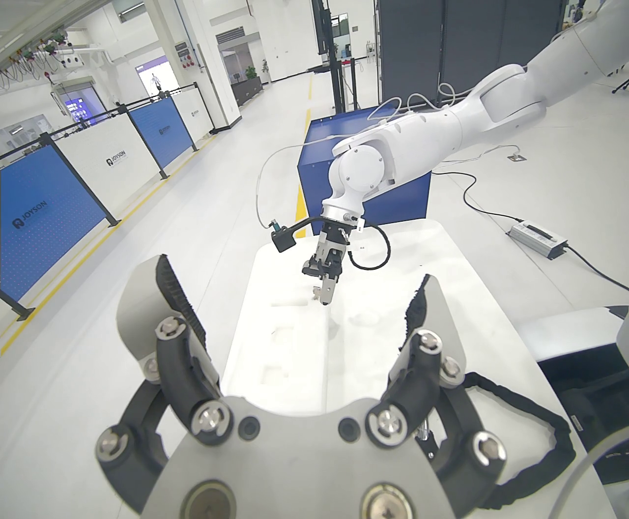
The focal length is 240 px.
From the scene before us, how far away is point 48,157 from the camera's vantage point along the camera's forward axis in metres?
2.29

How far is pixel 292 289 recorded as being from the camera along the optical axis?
2.005 ft

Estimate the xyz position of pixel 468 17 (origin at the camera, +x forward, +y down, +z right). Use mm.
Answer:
(2710, -3227, 2187)

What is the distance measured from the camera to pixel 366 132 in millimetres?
406

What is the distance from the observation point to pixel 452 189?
1.92 meters

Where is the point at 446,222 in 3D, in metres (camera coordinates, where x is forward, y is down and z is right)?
(1.644, -0.294, 1.036)

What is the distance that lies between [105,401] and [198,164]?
402.2cm

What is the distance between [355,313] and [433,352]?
0.49 metres

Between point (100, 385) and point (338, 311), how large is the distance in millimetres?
1543

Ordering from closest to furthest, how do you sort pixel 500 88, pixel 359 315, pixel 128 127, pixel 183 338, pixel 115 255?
pixel 183 338 → pixel 500 88 → pixel 359 315 → pixel 115 255 → pixel 128 127

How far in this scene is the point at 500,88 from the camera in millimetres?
356

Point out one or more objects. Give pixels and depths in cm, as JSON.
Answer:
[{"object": "white foam tray", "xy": [295, 344], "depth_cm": 49.0}]

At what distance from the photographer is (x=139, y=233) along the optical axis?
104.62 inches

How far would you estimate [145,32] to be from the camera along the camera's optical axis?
500.6 cm

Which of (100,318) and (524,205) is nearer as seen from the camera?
(524,205)

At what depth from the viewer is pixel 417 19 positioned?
280.3 cm

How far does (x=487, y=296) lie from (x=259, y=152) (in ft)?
13.33

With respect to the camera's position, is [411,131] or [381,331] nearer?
[411,131]
